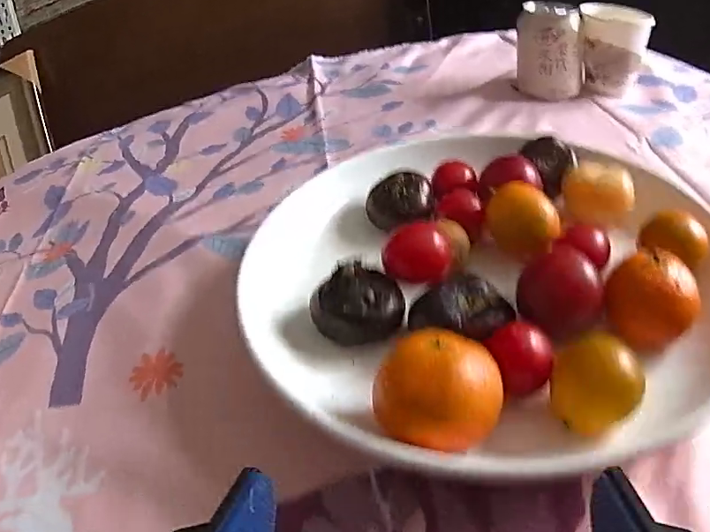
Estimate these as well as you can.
If this photo were flipped horizontally, left to right, would the pale yellow fruit at column 599, row 190 be on the left or right side of the red tomato at column 418, row 251? left
A vertical line starts at the photo's centre and slides sideways. To reach a side edge without ever crossing the paper cup, which way should it slide, right or left? left
If a gradient fades the image to black at its top edge, which of the paper cup or the red tomato at column 418, row 251 would be dimmed more? the paper cup
With only the camera's flash lighting them and equally reflective surfaces, which should I tell someone will look dimmer, the red tomato at column 418, row 251 or the paper cup? the paper cup
If the items were numbered upward starting from the bottom of the picture, which of the red tomato at column 418, row 251 or the paper cup gets the smaller number? the red tomato
To drag the paper cup away from the centre of the photo, which way should it be pulled, left or right? right
